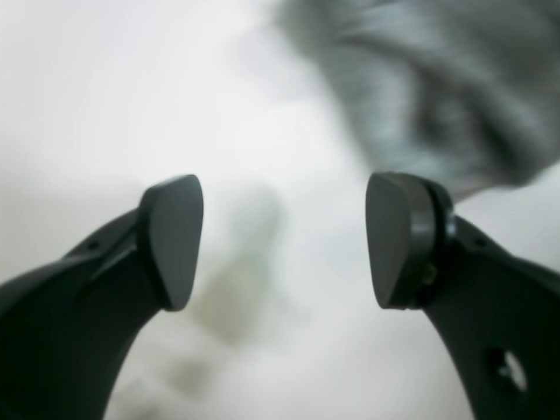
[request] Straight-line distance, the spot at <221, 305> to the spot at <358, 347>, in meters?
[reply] 0.08
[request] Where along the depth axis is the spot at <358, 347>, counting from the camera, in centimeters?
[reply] 17
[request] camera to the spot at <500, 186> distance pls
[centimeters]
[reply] 17
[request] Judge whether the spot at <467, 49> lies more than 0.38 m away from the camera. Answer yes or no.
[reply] no
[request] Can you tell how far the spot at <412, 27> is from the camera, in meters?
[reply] 0.17
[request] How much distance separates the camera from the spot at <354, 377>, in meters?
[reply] 0.17
